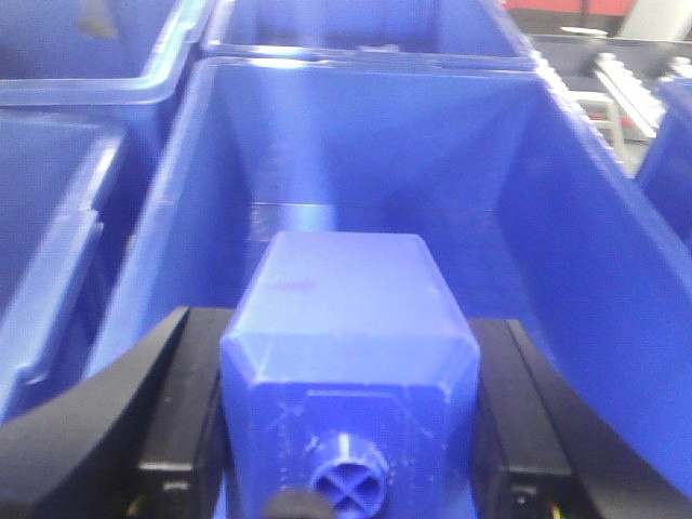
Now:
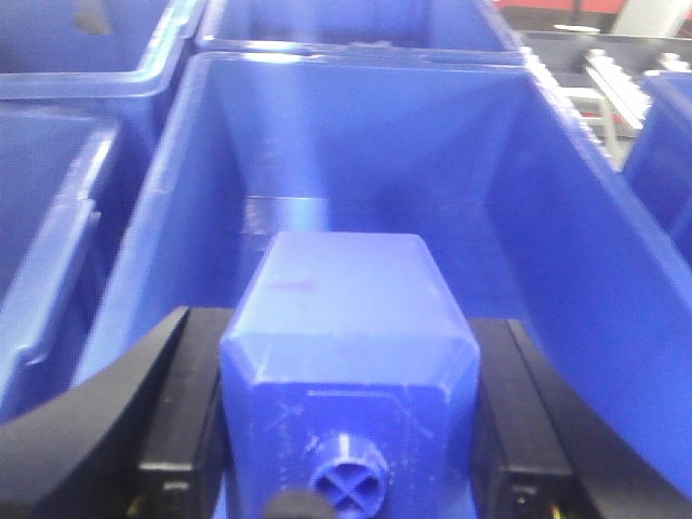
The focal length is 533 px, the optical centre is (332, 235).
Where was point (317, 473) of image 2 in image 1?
moved
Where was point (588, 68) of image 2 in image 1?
[597, 72]
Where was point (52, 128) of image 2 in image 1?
[56, 135]
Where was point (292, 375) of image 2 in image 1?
moved
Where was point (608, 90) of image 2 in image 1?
[617, 93]
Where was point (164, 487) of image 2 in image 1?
on the gripper
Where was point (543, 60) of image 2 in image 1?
[552, 64]
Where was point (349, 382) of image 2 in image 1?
moved
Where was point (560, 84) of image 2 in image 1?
[569, 89]
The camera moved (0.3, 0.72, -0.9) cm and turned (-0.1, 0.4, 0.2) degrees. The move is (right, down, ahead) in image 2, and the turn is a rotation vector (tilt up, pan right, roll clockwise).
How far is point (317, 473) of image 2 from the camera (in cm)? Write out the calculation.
Same point in image 1: it moved, so can't triangulate
Estimated depth ≈ 8.3 cm
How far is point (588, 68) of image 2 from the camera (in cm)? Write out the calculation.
Same point in image 1: (597, 72)
Lens distortion: small
Corrected for the turn = (597, 72) rotated by (0.1, -0.4, -0.2) degrees = (592, 71)
Disparity in x = 592 - 588 = 4 px, too small to triangulate
Estimated depth ≈ 101.7 cm
